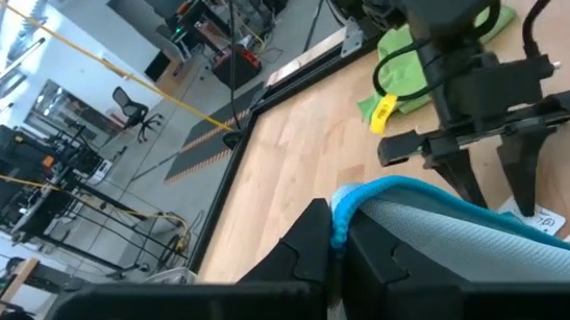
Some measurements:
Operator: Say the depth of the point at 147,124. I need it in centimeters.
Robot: 573
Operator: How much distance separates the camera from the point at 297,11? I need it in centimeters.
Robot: 422
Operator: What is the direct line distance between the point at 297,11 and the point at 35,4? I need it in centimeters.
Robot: 346
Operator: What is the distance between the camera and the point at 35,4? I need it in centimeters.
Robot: 453
